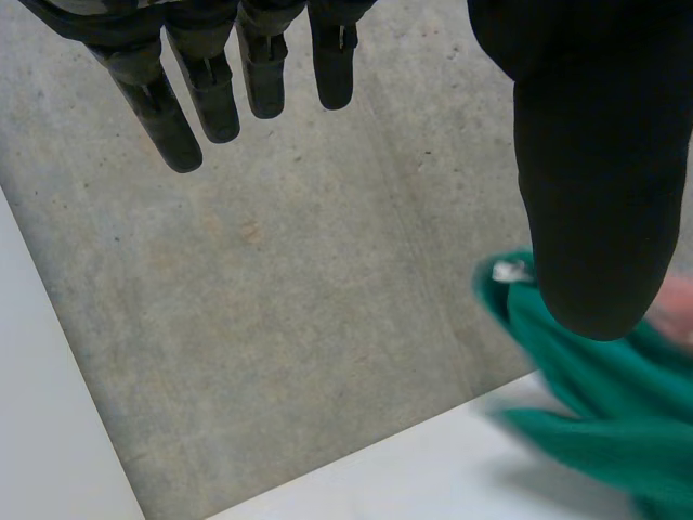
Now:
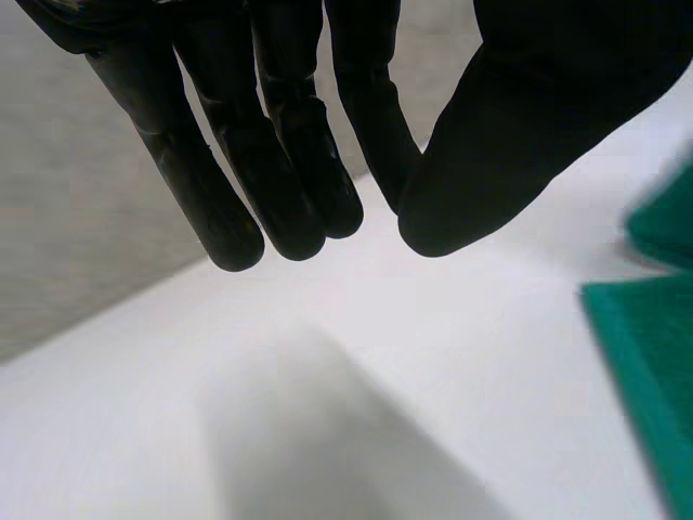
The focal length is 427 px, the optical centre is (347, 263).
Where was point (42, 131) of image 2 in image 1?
[303, 340]
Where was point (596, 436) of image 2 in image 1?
out of view
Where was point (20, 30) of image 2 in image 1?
[303, 279]
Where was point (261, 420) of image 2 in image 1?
out of view
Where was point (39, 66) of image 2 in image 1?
[309, 299]
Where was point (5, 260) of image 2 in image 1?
[267, 425]
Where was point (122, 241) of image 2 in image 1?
[340, 417]
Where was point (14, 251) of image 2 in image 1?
[273, 419]
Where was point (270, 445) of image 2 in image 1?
out of view
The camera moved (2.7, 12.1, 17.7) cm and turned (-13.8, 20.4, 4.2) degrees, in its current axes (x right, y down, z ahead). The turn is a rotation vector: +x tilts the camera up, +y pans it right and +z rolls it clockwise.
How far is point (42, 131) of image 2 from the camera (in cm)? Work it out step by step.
In image 1: (303, 340)
Lens distortion: small
Corrected for the turn = (303, 340) rotated by (13.8, -20.4, -4.2) degrees = (140, 247)
Parallax in y = 247 − 131 = 116 px
Pixels from centre = 247 − 263 = -16 px
Depth = (focal length × move down − pixels from centre × move ahead) ÷ parallax = (427 × 12.1 − (-16) × 17.7) ÷ 116 = (5166.7 − (-283.2)) ÷ 116 = 5449.9 ÷ 116 = 47.0 cm
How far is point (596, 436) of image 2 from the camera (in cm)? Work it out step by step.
In image 1: out of view, so can't triangulate
Depth ≈ 22.7 cm
